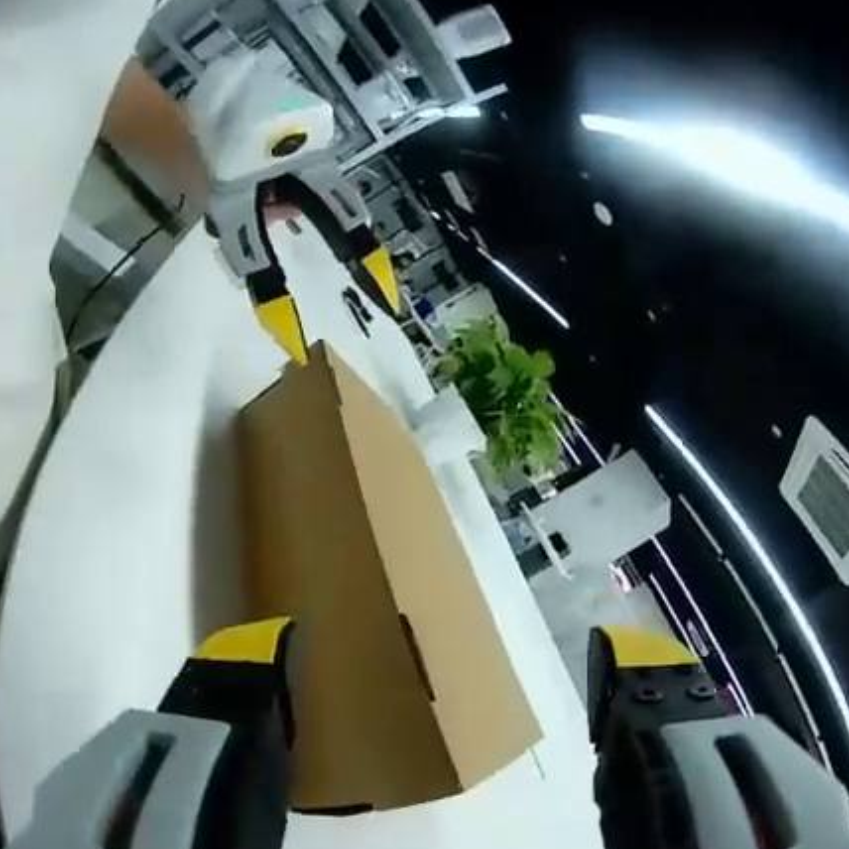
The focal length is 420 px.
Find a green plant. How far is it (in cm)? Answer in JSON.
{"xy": [500, 379], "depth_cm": 81.2}
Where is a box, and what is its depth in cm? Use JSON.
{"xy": [411, 711], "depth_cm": 14.2}
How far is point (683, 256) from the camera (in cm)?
231.6
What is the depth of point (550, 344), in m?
5.034
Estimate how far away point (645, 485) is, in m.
4.919
